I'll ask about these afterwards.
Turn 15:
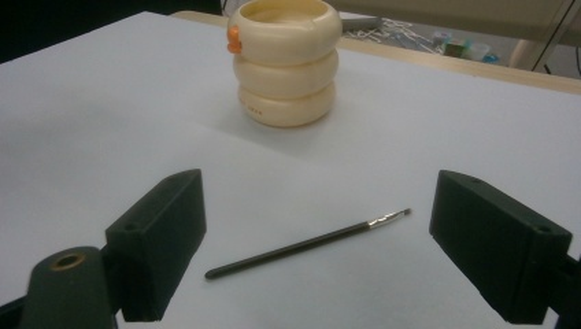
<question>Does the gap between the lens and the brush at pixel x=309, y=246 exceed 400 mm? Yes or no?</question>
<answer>No.</answer>
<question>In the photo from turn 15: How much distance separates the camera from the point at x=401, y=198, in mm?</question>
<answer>Roughly 230 mm.</answer>
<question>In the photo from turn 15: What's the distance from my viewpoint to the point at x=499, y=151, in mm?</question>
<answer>Roughly 265 mm.</answer>
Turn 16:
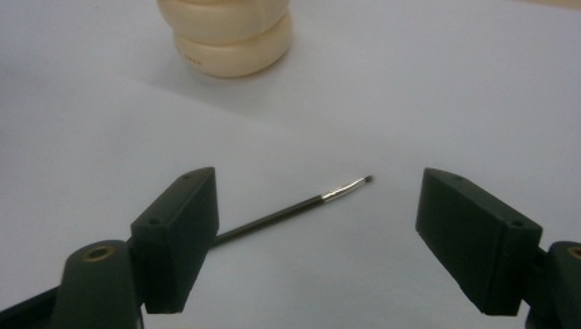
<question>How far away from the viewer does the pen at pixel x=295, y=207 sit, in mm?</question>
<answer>Roughly 184 mm.</answer>
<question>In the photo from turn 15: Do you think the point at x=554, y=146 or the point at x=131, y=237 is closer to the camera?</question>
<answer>The point at x=131, y=237.</answer>
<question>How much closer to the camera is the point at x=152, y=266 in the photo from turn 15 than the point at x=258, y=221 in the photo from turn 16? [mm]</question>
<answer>115 mm.</answer>
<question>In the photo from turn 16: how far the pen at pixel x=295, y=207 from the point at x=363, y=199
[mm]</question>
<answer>Roughly 43 mm.</answer>
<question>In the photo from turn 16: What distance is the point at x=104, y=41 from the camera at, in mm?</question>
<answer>Roughly 290 mm.</answer>
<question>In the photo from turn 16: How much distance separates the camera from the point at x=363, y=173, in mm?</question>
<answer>Roughly 197 mm.</answer>
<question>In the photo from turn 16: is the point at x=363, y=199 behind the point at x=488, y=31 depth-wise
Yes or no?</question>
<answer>No.</answer>
